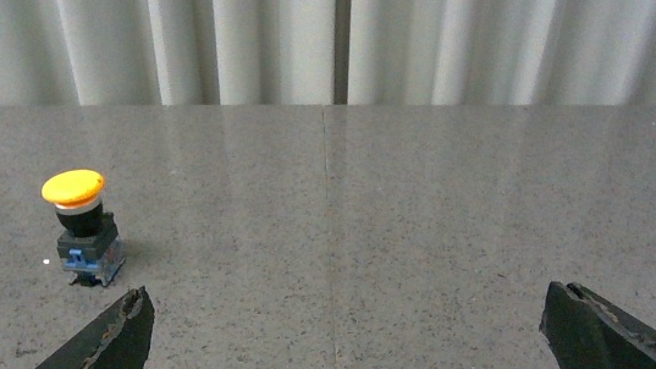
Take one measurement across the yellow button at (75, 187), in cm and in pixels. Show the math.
Actual size ≈ 3.7 cm
Edge pixels: (43, 187), (102, 187)
Size in the image = 102 - 43 = 59 px
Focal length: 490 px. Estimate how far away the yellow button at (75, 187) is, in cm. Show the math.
Distance = focal length * actual size / size in the image = 490 * 3.7 / 59 = 30.7 cm
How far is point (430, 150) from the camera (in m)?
0.534
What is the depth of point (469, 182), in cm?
47.3
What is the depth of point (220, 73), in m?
0.670
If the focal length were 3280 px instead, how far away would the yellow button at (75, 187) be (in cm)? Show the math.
Distance = focal length * actual size / size in the image = 3280 * 3.7 / 59 = 205.7 cm
